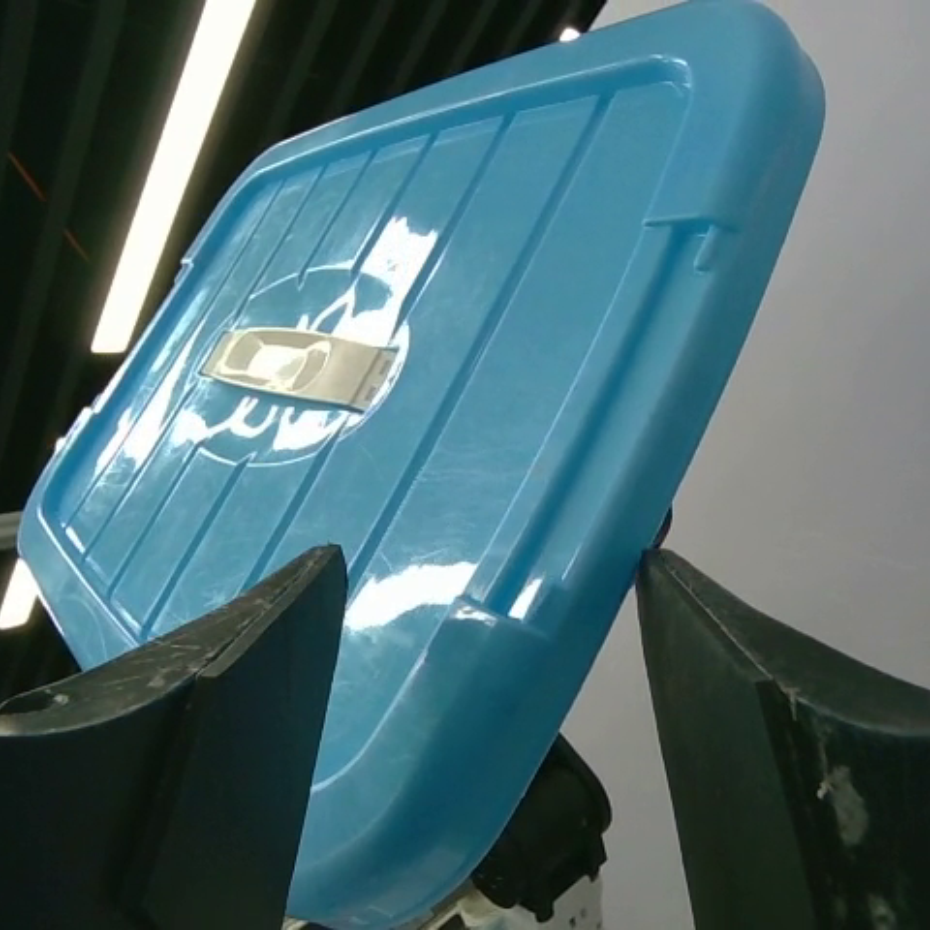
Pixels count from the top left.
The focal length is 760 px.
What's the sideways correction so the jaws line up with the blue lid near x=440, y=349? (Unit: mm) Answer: Left by 15 mm
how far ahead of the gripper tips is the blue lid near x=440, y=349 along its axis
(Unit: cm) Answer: 8.1 cm
